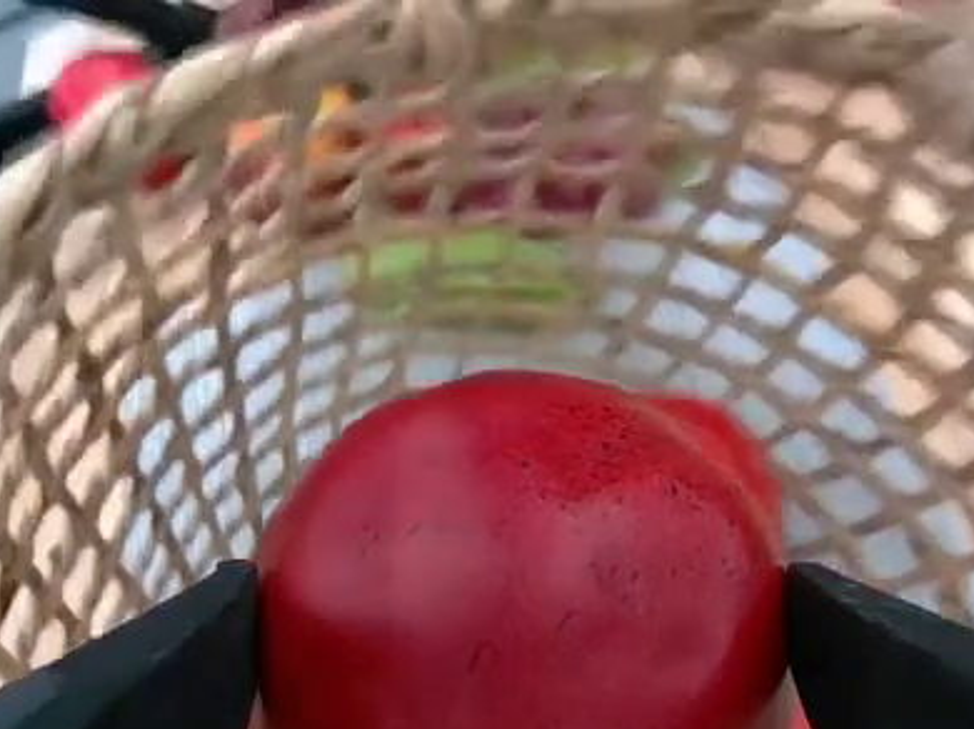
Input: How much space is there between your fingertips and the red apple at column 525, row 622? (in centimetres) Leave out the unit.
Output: 1.9
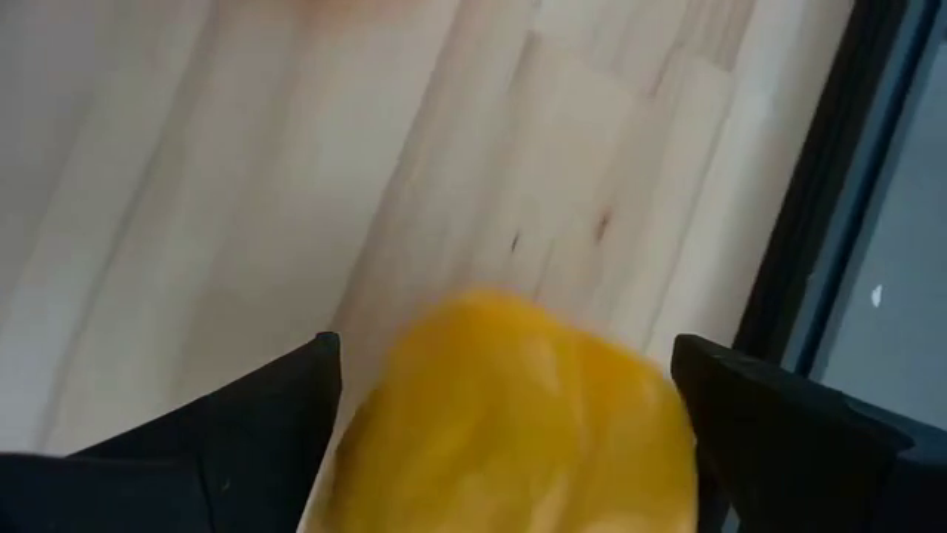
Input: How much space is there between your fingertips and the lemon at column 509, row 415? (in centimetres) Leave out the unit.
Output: 1.5
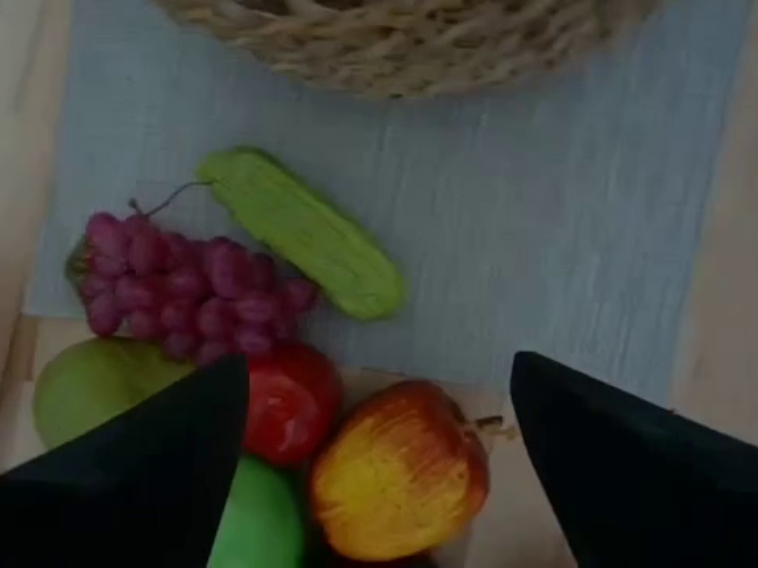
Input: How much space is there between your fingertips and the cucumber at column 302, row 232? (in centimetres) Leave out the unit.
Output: 15.3
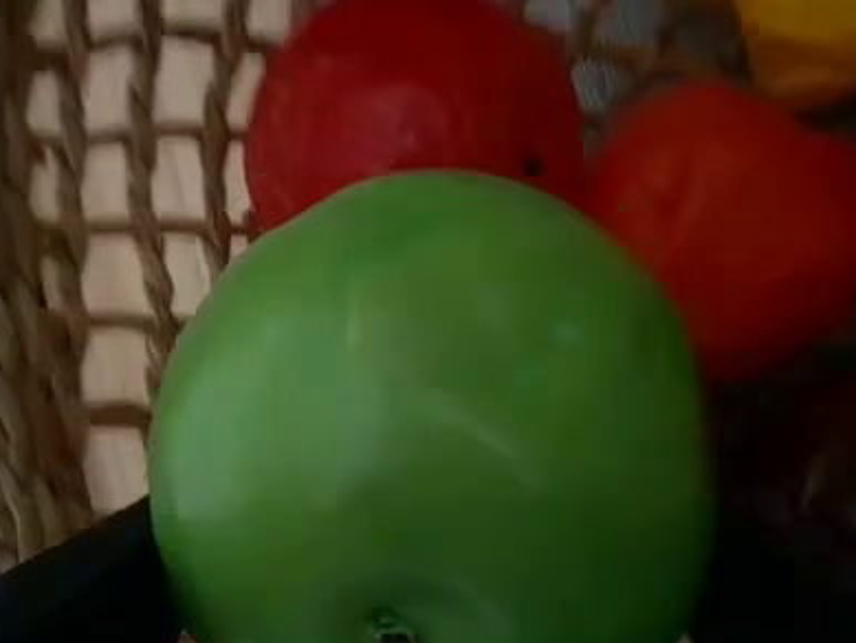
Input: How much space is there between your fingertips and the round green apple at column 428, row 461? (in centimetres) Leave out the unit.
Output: 4.0
